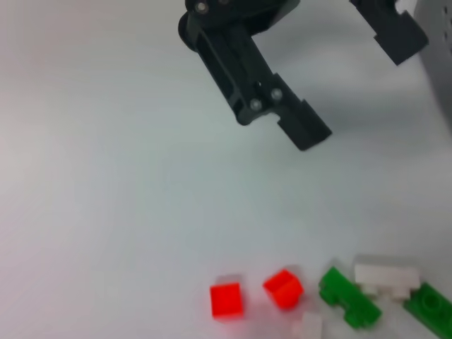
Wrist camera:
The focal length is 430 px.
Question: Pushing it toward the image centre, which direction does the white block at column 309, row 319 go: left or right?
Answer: left

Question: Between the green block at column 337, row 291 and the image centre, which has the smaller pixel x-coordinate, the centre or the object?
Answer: the centre

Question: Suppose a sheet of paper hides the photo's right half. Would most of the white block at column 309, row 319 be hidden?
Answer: yes

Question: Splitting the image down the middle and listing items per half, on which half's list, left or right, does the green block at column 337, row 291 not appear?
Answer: left

